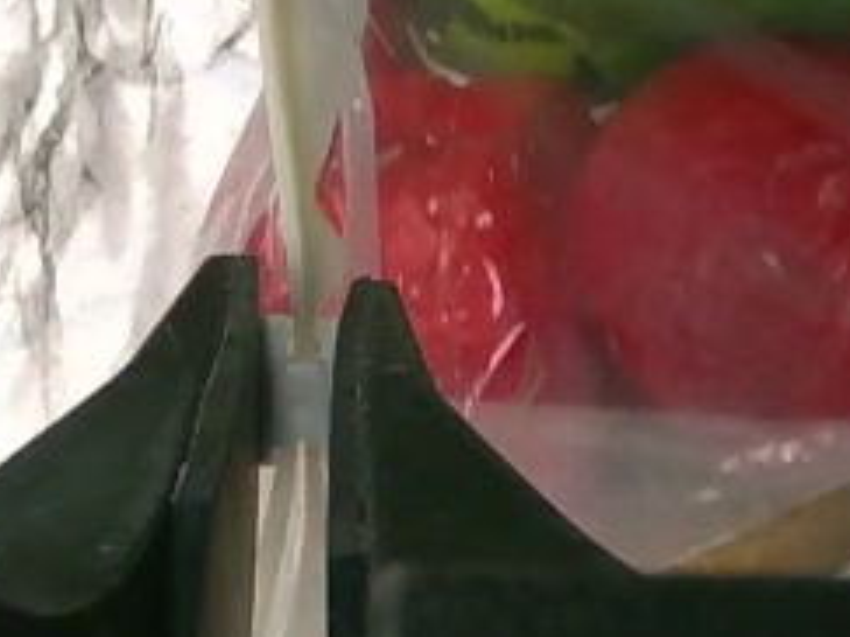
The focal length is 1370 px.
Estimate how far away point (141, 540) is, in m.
0.076
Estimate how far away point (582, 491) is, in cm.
19.2
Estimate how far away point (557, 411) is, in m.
0.195
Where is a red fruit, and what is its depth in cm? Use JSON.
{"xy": [806, 222], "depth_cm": 19.0}
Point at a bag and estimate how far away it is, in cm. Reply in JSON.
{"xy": [648, 29], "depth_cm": 19.6}
